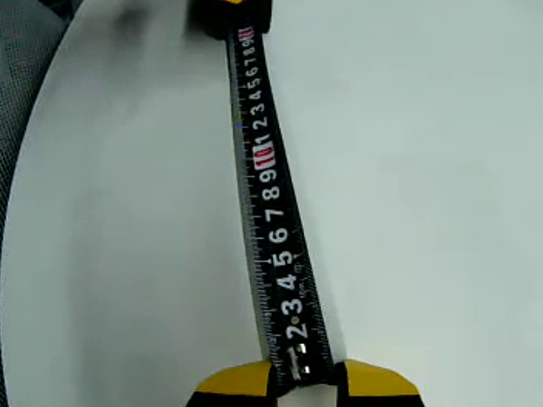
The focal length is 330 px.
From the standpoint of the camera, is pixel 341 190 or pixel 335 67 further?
pixel 335 67

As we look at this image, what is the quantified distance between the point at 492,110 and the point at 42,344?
11.83 inches

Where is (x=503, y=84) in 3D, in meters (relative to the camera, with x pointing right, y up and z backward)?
(0.154, 0.082, -0.168)

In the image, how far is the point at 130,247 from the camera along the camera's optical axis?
0.509 ft

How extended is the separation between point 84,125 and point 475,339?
10.27 inches

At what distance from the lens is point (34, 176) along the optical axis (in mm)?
183

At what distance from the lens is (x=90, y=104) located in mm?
202

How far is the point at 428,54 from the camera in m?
0.182

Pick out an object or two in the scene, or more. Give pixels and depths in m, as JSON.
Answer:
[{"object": "blade", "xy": [269, 195], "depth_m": 0.132}]

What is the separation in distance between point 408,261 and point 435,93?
0.105 meters

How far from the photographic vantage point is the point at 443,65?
0.177 metres

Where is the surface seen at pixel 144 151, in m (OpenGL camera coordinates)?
(-0.074, 0.029, -0.177)

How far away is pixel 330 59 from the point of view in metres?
0.187

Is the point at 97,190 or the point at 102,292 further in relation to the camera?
the point at 97,190

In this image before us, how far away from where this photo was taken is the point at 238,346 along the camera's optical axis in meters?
0.132

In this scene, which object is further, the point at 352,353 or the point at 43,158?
the point at 43,158

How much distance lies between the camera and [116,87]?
0.204 m
